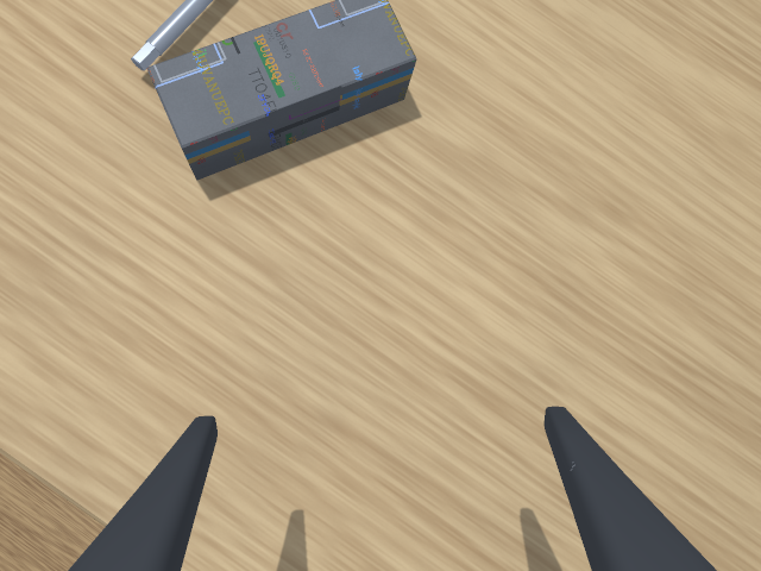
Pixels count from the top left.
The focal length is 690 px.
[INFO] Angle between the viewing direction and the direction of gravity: 12°
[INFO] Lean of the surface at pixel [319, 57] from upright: 90°
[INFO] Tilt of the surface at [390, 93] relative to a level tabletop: 90°
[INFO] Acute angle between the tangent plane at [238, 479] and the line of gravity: 90°
